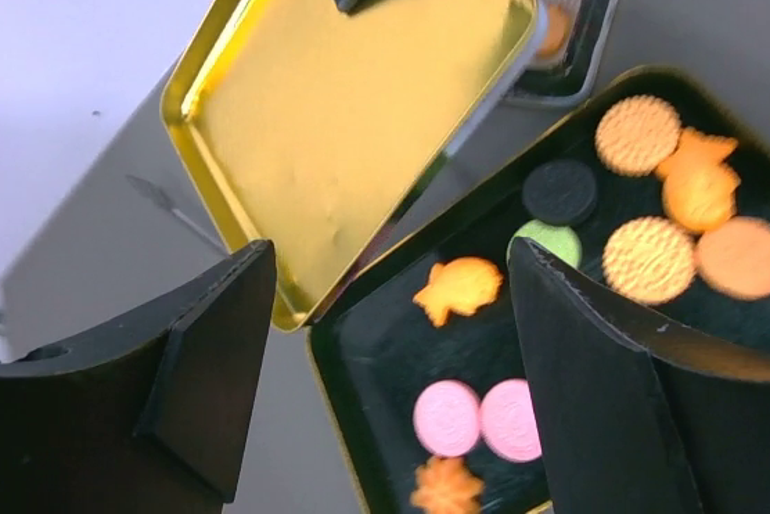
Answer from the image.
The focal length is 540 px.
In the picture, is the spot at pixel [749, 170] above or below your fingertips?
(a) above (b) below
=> (a)
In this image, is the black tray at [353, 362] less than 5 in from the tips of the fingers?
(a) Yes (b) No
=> (b)
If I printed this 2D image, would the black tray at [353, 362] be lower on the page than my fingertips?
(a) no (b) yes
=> (b)
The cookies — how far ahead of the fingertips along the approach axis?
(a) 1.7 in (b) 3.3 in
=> (b)
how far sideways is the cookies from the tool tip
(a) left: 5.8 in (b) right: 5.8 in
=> (b)
